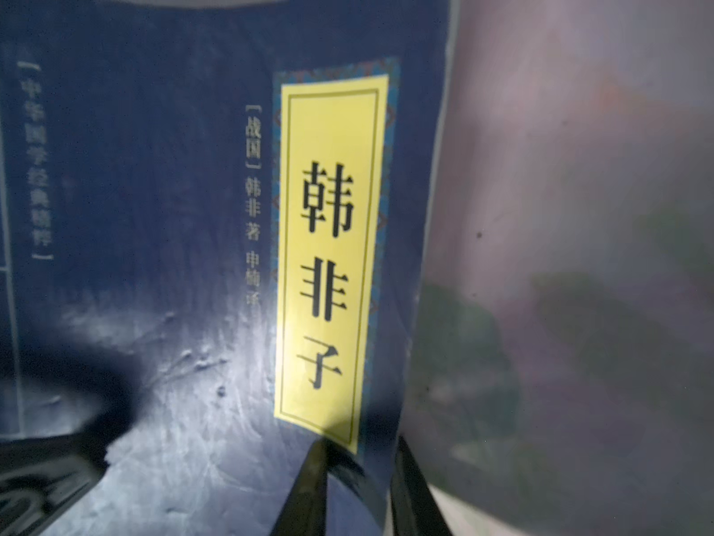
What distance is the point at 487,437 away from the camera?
0.275 feet

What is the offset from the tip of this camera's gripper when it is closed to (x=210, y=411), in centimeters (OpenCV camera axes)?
(-4.7, -0.7, 0.5)

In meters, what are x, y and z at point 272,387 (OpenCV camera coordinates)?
(-0.027, 0.036, 0.094)

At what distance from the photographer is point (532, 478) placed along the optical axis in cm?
8.2

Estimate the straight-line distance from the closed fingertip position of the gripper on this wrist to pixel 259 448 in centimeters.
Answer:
3.2

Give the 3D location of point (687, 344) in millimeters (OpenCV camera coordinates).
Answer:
(69, 15, 65)

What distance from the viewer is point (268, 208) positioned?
0.261 ft

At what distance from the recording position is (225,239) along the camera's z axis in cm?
8.5

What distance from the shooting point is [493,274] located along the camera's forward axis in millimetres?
75

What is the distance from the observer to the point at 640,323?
0.067 m

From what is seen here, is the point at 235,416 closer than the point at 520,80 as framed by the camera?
No

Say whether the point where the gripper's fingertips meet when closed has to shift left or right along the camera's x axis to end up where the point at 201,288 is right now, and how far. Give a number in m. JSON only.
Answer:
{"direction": "left", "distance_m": 0.045}

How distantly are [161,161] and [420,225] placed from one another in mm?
76

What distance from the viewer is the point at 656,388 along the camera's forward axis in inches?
2.69

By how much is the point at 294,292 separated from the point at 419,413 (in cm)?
5.0

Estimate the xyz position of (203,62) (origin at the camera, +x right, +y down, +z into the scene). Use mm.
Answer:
(-39, -49, 76)

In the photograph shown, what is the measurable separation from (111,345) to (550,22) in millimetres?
146

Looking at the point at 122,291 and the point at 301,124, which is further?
the point at 122,291

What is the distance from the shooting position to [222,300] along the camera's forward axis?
0.090m

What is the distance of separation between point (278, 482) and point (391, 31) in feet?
0.419

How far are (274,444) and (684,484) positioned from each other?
0.107 m

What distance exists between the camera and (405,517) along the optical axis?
0.064 m

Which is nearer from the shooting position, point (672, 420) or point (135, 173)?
point (672, 420)

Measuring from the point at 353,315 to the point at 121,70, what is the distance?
9.2cm
